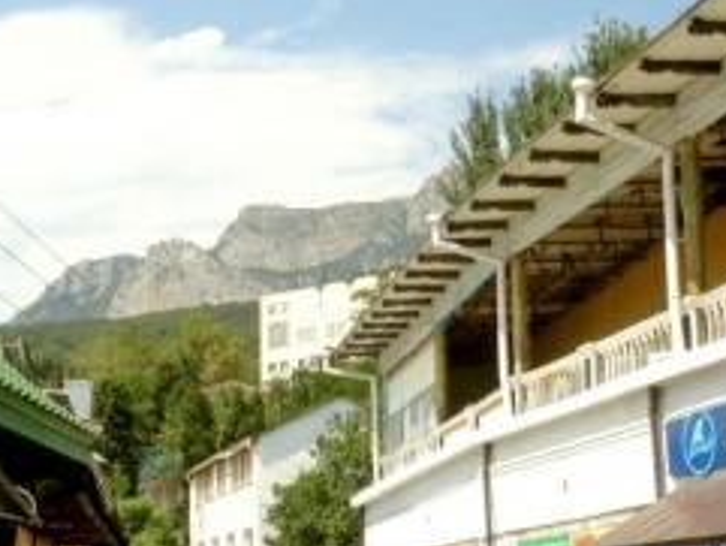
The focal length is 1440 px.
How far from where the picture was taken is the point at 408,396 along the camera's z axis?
31.7 meters

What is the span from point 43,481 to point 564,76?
2688 cm

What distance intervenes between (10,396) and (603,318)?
17.6 m

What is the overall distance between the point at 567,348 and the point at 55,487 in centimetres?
1568

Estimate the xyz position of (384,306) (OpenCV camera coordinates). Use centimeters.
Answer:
(43, 68, 2936)

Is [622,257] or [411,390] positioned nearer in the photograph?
[622,257]

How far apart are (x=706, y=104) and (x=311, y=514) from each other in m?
34.1

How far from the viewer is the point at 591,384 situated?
1981 centimetres

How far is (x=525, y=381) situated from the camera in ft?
72.7

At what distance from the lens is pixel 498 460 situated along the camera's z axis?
23.3 metres

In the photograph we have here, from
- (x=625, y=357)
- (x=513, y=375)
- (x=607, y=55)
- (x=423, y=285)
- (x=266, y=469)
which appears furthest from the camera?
(x=266, y=469)

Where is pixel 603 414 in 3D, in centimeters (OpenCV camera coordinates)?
(322, 190, 1919)

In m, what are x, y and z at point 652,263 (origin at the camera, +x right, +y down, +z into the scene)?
(4.74, -0.14, 23.67)

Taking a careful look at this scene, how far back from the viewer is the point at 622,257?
24.4 meters

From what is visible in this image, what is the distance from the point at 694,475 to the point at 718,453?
63 cm

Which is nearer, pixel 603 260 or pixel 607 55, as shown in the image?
pixel 603 260

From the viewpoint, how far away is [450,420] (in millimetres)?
26621

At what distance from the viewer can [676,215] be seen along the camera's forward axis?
18988 millimetres

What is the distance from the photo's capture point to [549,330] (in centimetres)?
2887

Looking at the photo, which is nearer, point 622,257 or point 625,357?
point 625,357

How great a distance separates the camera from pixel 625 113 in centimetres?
1766

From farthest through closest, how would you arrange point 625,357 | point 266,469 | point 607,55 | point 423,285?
point 266,469
point 607,55
point 423,285
point 625,357

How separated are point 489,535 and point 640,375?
674cm
